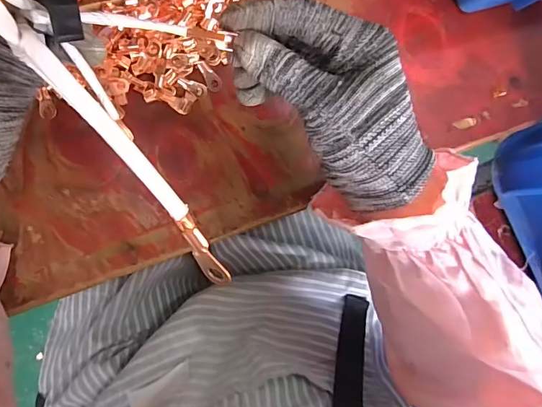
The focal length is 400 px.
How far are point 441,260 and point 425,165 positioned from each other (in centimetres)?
5.7

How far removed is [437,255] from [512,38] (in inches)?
9.40

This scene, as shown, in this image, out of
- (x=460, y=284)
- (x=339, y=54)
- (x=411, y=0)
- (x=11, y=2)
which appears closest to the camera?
(x=11, y=2)

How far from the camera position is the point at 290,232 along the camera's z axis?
0.43 meters

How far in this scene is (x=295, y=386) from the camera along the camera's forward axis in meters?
0.36

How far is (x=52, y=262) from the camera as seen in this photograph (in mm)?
272

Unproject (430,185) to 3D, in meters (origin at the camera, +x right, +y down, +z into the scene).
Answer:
(0.077, -0.010, 0.217)

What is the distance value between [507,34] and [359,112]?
24.8 centimetres

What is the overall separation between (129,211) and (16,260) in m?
0.08

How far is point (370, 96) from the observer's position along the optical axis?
7.80 inches

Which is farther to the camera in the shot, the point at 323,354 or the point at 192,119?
the point at 323,354

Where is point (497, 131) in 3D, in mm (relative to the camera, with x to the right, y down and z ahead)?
(179, -61, 356)

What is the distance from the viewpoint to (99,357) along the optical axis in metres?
0.37

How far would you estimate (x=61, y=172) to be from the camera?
27.6 cm

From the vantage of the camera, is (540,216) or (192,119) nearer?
(192,119)

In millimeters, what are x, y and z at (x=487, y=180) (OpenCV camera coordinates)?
(201, -26, 423)

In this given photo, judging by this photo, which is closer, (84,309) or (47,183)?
(47,183)

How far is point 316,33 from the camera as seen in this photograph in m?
0.20

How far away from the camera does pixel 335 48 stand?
20.4 centimetres

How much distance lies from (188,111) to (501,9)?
0.28 m

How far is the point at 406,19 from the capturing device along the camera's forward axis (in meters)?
0.34

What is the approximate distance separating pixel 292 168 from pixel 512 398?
7.14 inches

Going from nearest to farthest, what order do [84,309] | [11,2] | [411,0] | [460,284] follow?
[11,2], [460,284], [411,0], [84,309]
